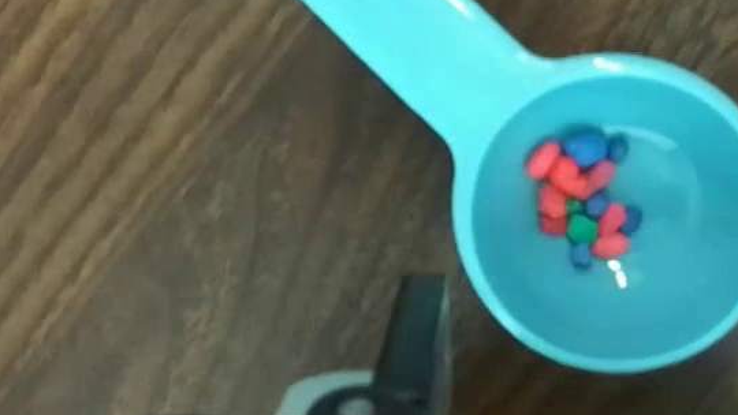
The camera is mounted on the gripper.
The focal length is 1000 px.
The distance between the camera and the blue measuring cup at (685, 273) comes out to 8.1 inches.
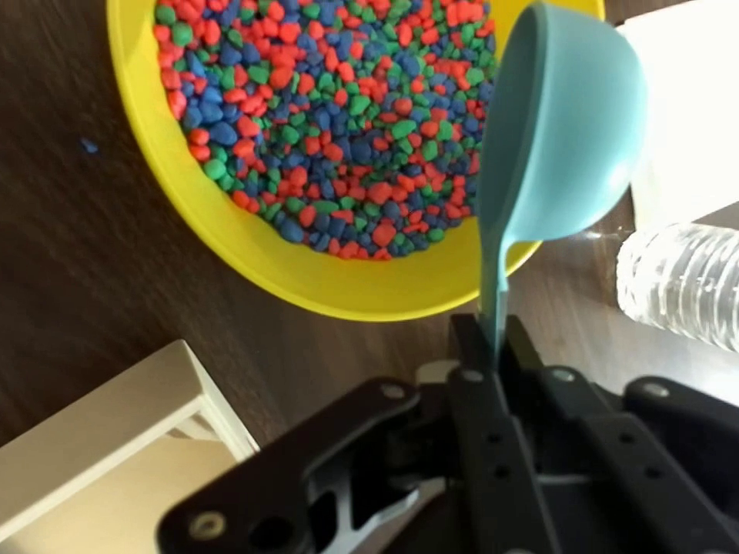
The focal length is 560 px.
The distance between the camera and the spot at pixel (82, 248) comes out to 8.6 inches.
